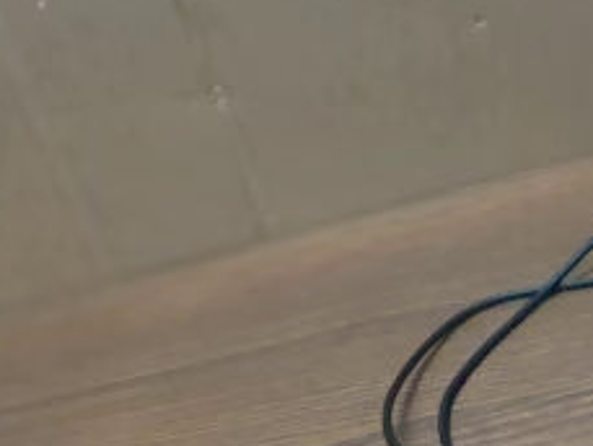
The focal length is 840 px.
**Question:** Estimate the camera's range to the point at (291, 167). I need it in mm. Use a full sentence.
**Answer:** The camera is separated from the point at (291, 167) by 635 mm.

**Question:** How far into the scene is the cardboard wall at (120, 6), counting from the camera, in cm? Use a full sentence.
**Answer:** Along the camera's viewing axis, the cardboard wall at (120, 6) is 60.3 cm out.

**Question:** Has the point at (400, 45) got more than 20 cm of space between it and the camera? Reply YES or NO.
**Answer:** YES

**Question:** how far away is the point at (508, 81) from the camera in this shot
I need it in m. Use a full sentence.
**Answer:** The camera is separated from the point at (508, 81) by 0.587 m.

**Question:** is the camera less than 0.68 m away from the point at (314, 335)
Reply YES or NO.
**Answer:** YES

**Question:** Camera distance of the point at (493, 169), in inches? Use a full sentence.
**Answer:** The distance between the lens and the point at (493, 169) is 24.1 in.

